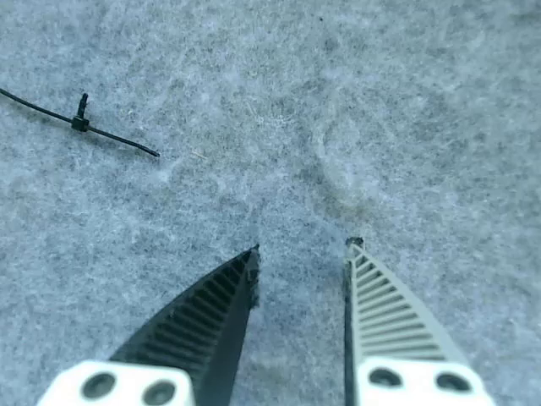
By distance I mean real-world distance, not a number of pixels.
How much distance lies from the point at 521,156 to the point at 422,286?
0.060 m

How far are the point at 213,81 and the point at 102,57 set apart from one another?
0.052 m

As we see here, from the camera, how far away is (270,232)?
151mm

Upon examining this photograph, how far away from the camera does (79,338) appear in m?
0.158

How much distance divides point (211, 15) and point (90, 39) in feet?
0.180

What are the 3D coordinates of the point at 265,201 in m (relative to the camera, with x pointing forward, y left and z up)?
(0.152, 0.002, 0.000)

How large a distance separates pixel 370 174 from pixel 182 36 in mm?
97

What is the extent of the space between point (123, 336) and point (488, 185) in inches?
5.98

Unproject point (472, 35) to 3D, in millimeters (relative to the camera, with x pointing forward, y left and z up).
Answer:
(144, -76, 63)

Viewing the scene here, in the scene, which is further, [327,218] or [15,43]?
[15,43]

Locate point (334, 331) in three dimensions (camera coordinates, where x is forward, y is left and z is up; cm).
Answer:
(14.5, -2.5, -4.9)

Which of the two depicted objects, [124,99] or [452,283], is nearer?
[452,283]

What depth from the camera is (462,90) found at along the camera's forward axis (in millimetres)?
144

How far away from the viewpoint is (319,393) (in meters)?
0.145

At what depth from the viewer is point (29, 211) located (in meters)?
0.166

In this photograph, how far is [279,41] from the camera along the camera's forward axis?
15.5cm

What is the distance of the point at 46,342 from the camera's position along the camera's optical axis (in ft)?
0.526

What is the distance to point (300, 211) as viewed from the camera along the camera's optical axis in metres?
0.150

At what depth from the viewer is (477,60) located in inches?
5.66

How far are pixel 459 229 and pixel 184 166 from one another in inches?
4.28

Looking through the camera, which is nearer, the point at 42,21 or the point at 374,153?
the point at 374,153
